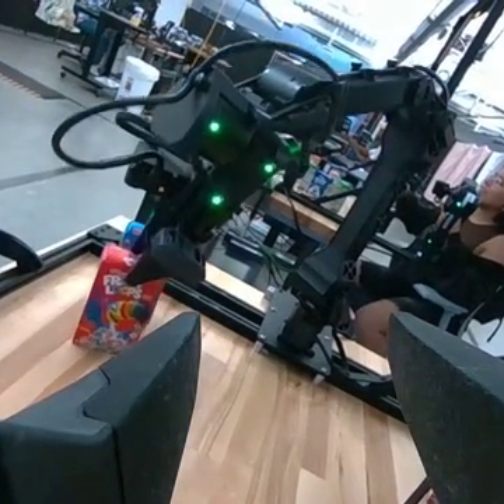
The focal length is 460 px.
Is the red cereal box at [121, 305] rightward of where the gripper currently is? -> No.
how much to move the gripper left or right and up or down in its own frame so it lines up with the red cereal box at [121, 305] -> Left by 170 mm, down by 177 mm.
